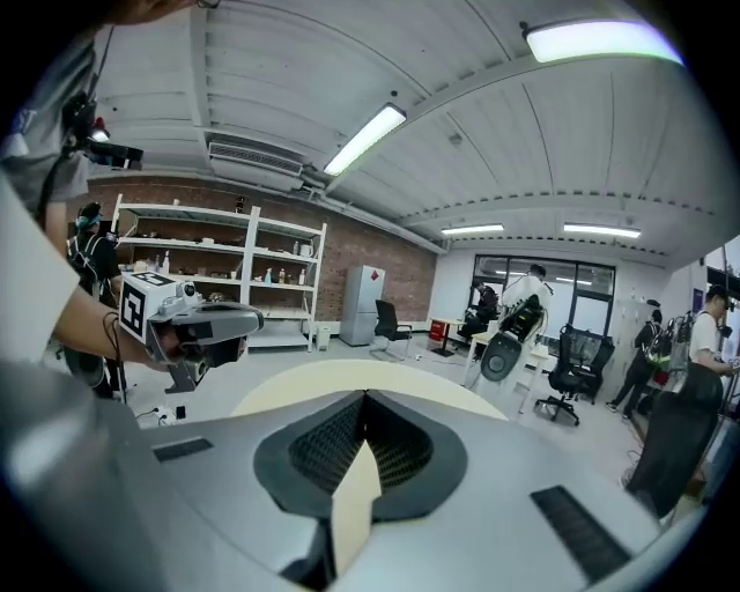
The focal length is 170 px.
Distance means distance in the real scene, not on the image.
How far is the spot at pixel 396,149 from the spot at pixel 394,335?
104.0 in
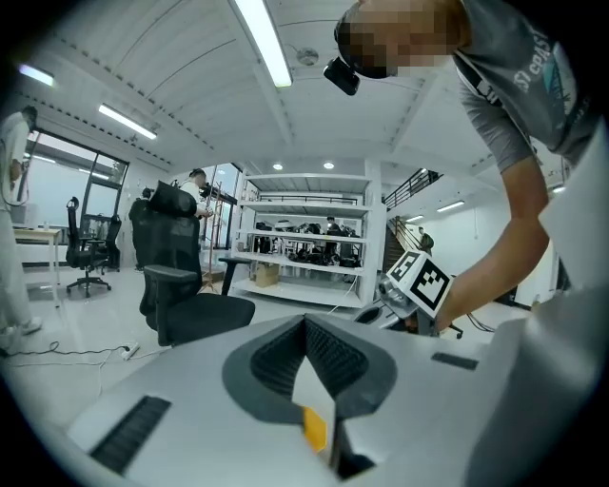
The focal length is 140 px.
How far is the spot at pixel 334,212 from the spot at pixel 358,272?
38.0 in
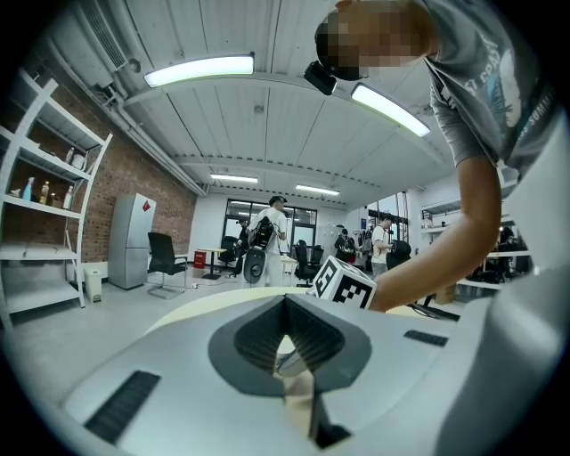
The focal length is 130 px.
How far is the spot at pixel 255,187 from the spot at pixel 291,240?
95.0 in
